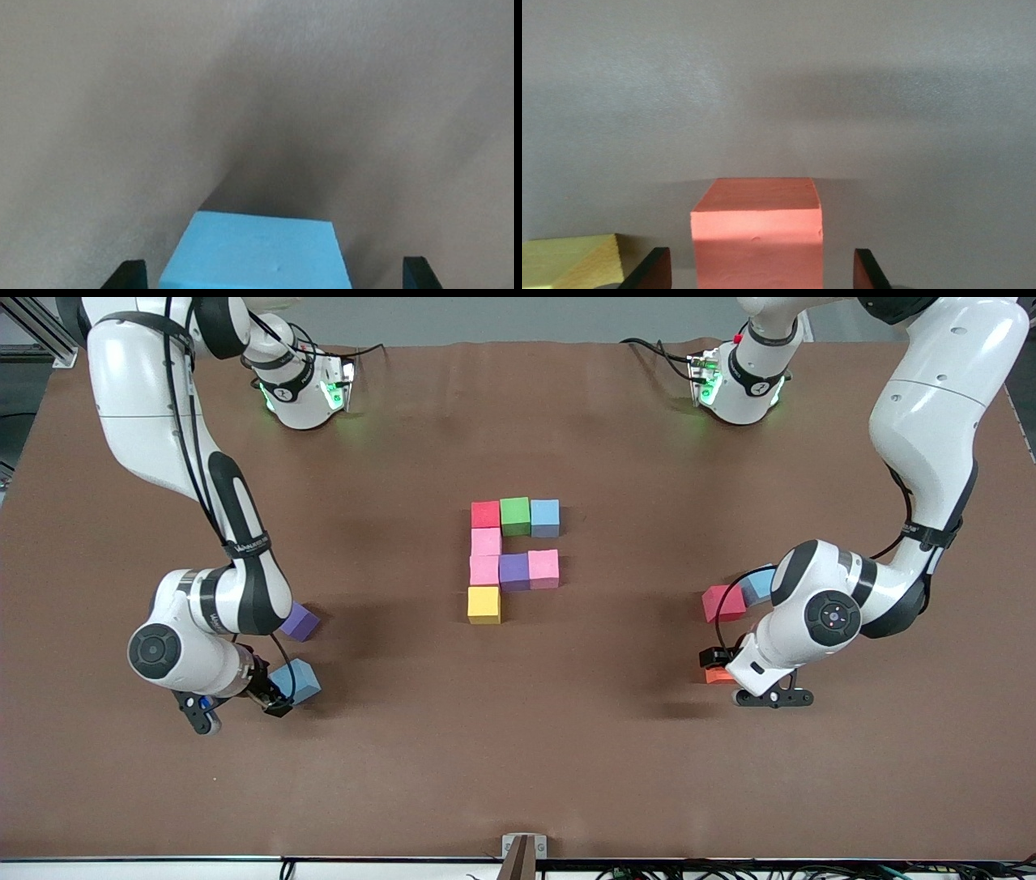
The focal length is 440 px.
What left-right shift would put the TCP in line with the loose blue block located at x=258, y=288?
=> Compared with the fingertips, the loose blue block located at x=258, y=288 sits off to the side by 0.4 cm left.
